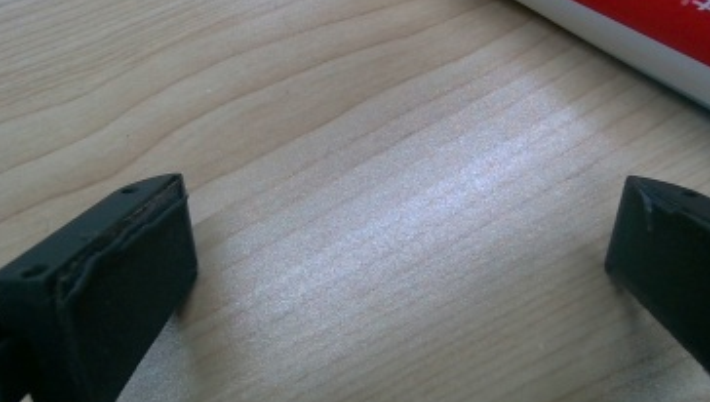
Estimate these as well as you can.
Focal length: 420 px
### distance from camera to the spot at x=332, y=159? (Unit: cm)
~10.9 cm

### Compute the depth of the red tube near x=664, y=30 in camera coordinates. (Unit: cm)
~9.9 cm

### Depth estimate for the spot at x=176, y=266, please. (Unit: cm)
~8.1 cm

### Could you check if the spot at x=389, y=120 is closer to the camera than 5 cm? Yes or no?
no

### Compute the depth of the spot at x=8, y=260 in camera coordinates. (Unit: cm)
~9.9 cm

### Checking: how far is the spot at x=57, y=184 from my camera right now? (Unit: cm)
~10.7 cm

### what depth is the spot at x=157, y=121 at
(Unit: cm)
~11.4 cm

